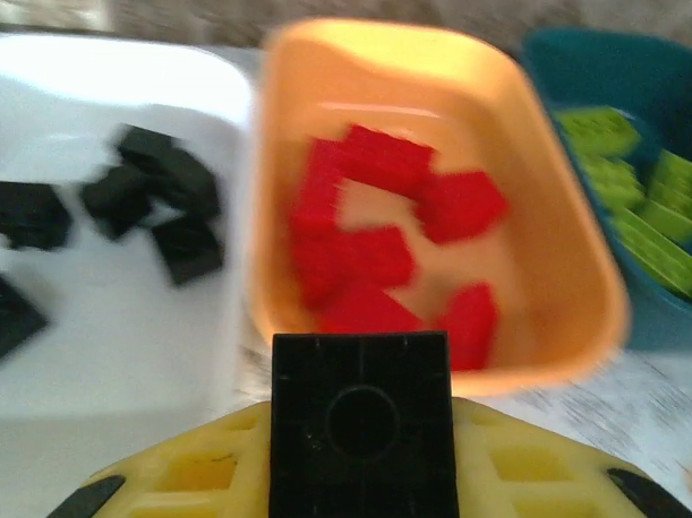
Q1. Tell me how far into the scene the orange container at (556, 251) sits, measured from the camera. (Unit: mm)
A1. 229 mm

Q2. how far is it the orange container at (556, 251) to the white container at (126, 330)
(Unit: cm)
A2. 22.5 cm

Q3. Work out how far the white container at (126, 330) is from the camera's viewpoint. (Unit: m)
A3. 0.222 m

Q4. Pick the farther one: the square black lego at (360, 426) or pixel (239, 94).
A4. pixel (239, 94)

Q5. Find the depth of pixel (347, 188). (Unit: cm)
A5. 28.9 cm

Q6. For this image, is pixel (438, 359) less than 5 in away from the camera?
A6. yep

